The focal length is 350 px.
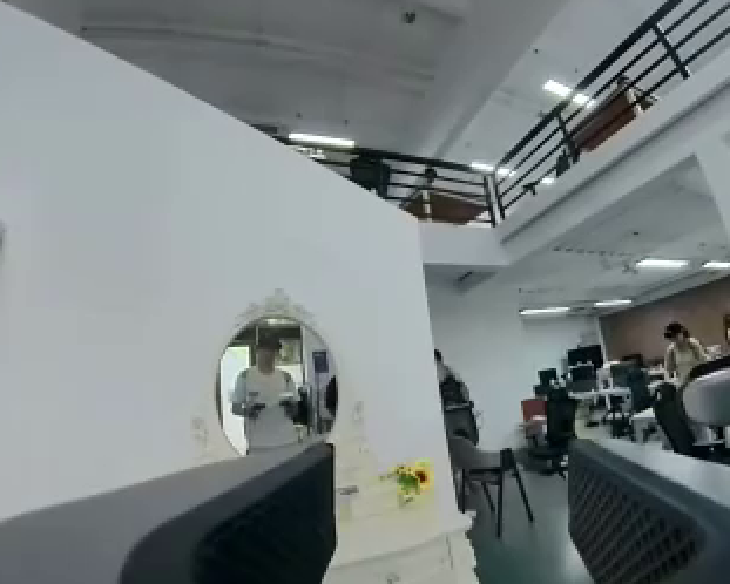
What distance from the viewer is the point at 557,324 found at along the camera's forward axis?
535.0 cm

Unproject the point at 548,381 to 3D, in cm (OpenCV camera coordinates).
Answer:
(279.1, 146.1, 495.4)

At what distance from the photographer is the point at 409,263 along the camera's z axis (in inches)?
67.44

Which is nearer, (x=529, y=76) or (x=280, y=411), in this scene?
(x=280, y=411)

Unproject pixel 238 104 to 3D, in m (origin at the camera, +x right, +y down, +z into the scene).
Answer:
(-2.223, -3.032, 5.542)

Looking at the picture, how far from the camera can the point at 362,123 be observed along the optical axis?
606.1 centimetres

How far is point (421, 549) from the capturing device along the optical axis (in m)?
0.940

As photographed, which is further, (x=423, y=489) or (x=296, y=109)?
(x=296, y=109)

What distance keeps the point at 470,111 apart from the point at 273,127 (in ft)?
11.036

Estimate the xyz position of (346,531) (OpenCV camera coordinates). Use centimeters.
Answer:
(-9.6, 77.9, 107.3)

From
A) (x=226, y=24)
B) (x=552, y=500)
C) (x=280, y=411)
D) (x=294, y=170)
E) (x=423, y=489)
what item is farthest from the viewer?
(x=226, y=24)

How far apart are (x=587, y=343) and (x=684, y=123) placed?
15.593 feet

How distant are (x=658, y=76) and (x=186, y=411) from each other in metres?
4.031

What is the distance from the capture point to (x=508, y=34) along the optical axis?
348.1 cm

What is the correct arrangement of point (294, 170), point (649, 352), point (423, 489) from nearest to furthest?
point (423, 489) < point (294, 170) < point (649, 352)

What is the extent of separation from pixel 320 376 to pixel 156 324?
0.643 metres

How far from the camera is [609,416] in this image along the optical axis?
460.1 centimetres

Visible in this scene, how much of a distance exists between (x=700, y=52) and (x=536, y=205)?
205.6 cm

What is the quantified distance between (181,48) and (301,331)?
533.2cm

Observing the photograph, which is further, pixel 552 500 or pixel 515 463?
pixel 552 500

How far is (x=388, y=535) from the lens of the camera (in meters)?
1.005

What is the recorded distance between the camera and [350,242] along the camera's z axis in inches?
64.47

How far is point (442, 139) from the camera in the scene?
16.552ft
